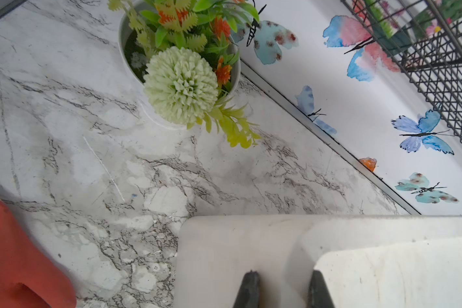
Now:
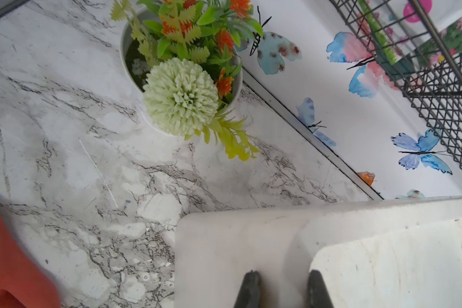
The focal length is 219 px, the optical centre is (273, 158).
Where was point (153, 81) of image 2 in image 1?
[153, 70]
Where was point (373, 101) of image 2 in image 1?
[371, 85]
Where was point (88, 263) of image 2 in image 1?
[100, 256]
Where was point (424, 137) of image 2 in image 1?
[424, 118]
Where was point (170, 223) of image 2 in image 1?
[177, 215]
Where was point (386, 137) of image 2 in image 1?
[386, 122]
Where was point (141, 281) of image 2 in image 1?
[152, 272]
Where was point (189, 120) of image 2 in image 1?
[191, 107]
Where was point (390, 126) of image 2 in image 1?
[390, 110]
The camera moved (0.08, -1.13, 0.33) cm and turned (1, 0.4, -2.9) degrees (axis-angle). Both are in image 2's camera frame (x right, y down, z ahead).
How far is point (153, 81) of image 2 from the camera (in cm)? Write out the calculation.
Match in image 1: (153, 70)
Lens distortion: small, but non-square pixels can throw off triangulation
Depth ≈ 18.2 cm
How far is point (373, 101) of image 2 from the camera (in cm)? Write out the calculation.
Match in image 1: (371, 85)
Lens distortion: small, but non-square pixels can throw off triangulation
Depth ≈ 36.7 cm
